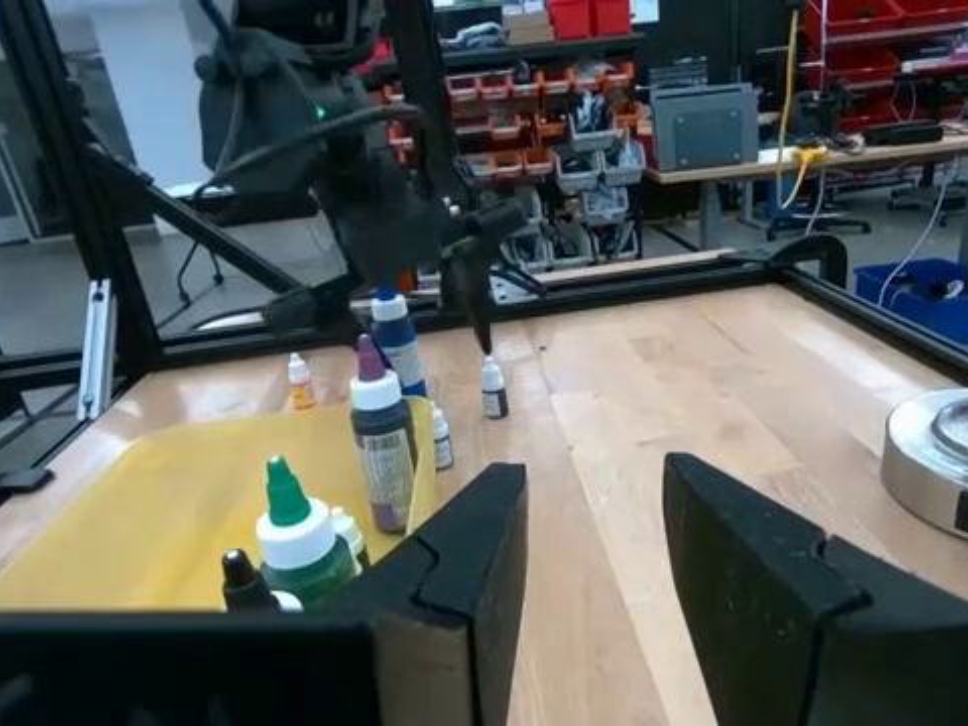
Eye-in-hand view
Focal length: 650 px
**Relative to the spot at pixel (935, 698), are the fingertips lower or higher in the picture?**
higher

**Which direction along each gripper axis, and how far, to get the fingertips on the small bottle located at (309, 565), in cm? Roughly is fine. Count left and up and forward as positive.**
[10, -10, 11]

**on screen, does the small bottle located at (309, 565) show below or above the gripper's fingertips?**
below

